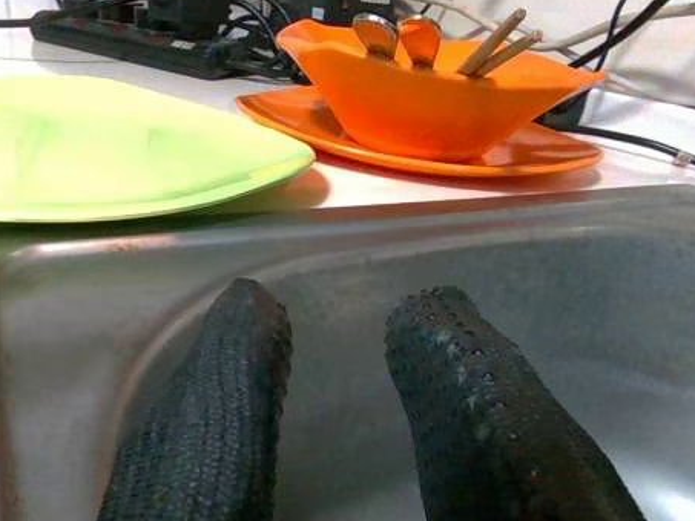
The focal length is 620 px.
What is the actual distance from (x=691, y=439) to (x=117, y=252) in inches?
12.20

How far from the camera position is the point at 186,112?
36.4 cm

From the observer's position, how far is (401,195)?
316mm

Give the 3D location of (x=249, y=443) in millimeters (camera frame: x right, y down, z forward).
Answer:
(-11, 19, 64)

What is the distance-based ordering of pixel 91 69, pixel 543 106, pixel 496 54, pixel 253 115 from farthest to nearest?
pixel 91 69 > pixel 253 115 > pixel 543 106 > pixel 496 54

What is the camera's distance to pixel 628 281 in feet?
1.058

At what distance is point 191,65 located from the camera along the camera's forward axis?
547 millimetres

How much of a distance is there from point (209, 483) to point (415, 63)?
27.7cm

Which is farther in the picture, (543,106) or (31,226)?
(543,106)

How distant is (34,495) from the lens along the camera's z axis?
0.116 metres

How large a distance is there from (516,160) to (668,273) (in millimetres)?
99

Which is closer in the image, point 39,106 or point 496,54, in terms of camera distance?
point 496,54

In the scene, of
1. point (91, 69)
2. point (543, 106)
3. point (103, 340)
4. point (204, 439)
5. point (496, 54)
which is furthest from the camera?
point (91, 69)

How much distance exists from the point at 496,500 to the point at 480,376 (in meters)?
0.015

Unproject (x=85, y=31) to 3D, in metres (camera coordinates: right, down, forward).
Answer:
(-0.256, -0.223, 0.586)

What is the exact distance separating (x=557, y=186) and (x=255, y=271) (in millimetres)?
216

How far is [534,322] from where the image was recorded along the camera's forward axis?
0.310 metres

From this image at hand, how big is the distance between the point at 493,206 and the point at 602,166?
0.152 metres

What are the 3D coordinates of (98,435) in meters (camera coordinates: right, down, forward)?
(-0.057, 0.040, 0.137)

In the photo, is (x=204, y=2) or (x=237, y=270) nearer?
(x=237, y=270)

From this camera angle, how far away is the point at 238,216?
252 millimetres

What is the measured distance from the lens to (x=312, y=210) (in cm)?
27.0

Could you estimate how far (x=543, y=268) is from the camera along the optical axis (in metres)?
0.305
